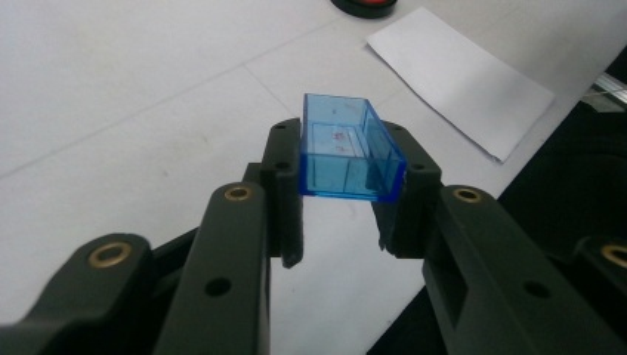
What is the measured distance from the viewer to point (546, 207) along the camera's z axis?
0.776 feet

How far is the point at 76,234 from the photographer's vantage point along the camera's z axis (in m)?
0.17

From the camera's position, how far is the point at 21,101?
0.20m

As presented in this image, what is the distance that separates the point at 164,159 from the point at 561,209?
0.28 metres

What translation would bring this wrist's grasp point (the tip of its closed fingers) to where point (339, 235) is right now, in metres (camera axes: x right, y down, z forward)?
(0.011, 0.039, 0.083)

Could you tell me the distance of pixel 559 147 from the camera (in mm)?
278

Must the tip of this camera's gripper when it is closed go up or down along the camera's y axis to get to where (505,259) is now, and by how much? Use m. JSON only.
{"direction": "down", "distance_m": 0.020}

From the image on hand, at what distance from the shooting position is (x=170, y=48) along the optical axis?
242mm

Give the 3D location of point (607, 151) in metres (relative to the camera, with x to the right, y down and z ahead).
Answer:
(0.240, -0.021, 0.260)

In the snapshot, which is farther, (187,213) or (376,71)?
(376,71)

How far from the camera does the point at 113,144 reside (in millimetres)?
195

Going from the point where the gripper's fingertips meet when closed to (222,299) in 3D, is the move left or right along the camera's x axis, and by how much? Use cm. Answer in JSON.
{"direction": "left", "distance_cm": 1.9}

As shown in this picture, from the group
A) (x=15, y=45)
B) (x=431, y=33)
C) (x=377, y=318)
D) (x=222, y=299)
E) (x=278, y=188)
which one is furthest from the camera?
(x=431, y=33)

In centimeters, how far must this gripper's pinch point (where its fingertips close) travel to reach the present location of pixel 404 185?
2.9

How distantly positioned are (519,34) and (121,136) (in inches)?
14.84

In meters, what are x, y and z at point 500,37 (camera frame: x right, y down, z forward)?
(0.188, -0.141, 0.320)

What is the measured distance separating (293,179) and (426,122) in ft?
0.63

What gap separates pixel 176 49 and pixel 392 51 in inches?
7.00

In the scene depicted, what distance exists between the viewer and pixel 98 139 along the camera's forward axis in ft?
0.64

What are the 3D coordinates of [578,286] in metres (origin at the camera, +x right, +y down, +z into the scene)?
(0.051, 0.021, 0.062)

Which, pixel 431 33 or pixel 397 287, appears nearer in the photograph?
pixel 397 287

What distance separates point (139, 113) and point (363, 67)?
17.2 cm

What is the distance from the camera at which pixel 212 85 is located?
0.757 ft

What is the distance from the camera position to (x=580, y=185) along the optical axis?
0.25 m

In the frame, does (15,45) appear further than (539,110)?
No

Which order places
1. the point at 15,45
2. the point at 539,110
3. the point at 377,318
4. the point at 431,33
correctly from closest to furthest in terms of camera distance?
the point at 377,318
the point at 15,45
the point at 539,110
the point at 431,33

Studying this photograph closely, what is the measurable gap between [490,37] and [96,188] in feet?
1.18
